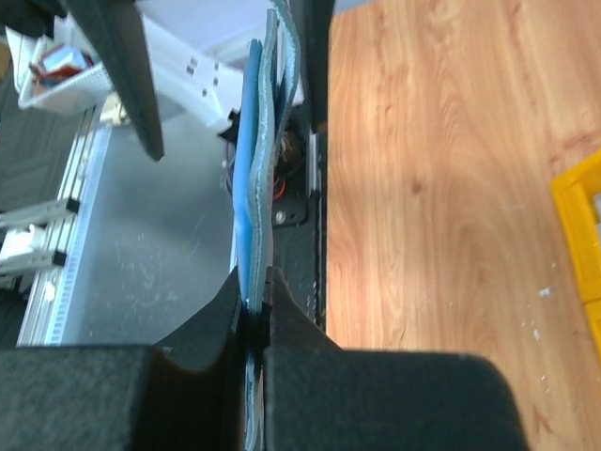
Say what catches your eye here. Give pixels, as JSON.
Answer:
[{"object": "holder", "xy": [259, 207]}]

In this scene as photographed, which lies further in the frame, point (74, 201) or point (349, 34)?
point (74, 201)

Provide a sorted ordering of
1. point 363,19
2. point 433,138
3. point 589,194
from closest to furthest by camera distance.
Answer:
point 589,194
point 433,138
point 363,19

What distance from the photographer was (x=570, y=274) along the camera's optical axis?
39.8 centimetres

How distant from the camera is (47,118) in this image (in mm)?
2751

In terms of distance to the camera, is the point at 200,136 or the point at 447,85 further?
the point at 200,136

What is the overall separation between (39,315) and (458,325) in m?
0.70

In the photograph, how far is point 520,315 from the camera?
402mm

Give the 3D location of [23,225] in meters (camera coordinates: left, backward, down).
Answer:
(0.591, -0.820, -0.001)

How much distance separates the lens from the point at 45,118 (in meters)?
2.76

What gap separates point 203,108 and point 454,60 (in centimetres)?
33.7

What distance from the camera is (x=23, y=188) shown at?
2540 mm

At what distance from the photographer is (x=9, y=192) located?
259.8cm

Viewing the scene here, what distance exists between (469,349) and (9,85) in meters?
4.13

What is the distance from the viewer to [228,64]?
0.74 meters

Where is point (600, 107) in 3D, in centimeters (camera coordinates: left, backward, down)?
(-31.7, -44.3, -12.5)

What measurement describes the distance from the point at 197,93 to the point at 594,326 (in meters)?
0.43

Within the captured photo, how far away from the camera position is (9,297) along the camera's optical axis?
821mm
